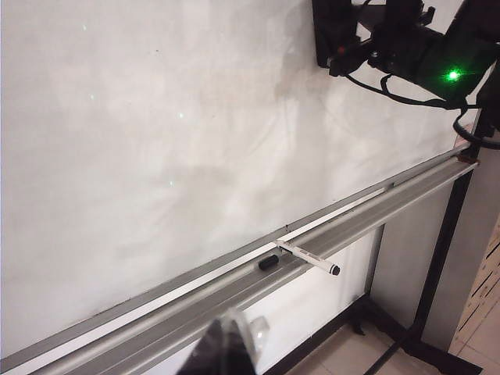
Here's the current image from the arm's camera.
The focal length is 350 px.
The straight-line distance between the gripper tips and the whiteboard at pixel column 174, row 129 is 330 millimetres.
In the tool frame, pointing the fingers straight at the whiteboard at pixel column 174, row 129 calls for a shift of 86 millimetres left and 55 millimetres down.
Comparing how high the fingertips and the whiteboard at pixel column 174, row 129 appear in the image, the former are lower.
